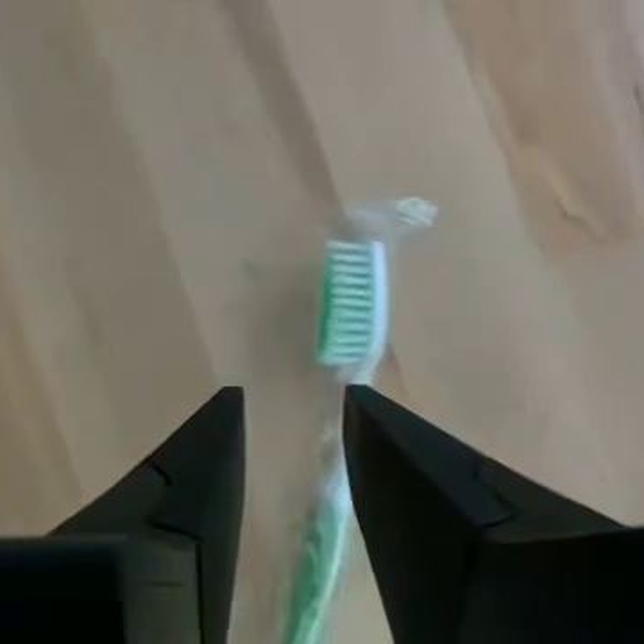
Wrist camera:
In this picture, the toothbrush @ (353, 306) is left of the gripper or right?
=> Right.
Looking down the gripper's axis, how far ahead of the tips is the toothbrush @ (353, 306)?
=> Approx. 0.042 meters.
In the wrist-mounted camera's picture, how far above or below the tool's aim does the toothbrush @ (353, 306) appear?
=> Up: 0.006 meters.
